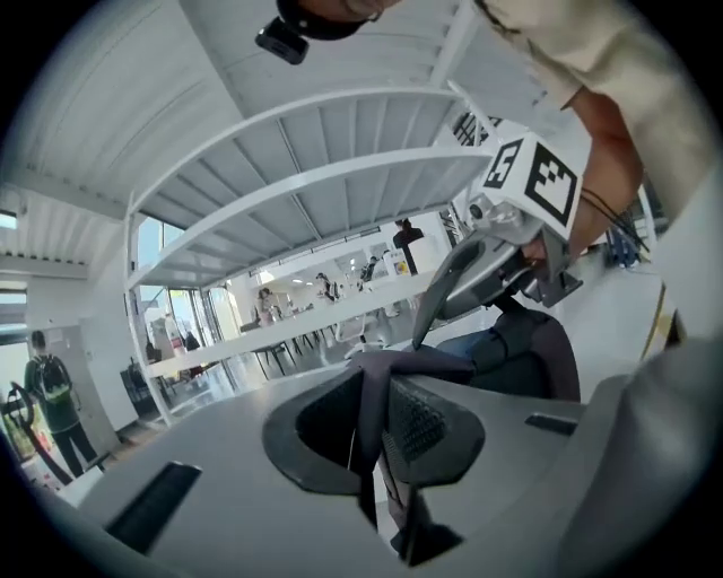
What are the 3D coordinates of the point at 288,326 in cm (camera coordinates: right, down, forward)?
(-20.7, 10.6, 43.4)

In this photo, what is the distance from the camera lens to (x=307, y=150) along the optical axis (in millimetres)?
757

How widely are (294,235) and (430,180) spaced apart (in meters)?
0.756

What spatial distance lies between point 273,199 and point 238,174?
58.8cm

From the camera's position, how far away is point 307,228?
840 millimetres

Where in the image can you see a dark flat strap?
[371, 395]

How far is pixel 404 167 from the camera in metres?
0.573

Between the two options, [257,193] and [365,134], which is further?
[365,134]

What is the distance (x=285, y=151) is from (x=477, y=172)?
1005 mm

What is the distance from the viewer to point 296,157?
0.776m

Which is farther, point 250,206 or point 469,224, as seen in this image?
point 469,224

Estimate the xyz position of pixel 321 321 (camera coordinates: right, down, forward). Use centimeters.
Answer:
(-11.5, 8.9, 44.0)

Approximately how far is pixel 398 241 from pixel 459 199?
3.175 ft

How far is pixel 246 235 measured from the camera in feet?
2.155

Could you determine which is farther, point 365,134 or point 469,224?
point 469,224

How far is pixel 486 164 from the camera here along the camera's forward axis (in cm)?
59.6

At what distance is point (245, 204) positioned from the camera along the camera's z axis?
435mm

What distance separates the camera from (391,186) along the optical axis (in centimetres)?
70.4
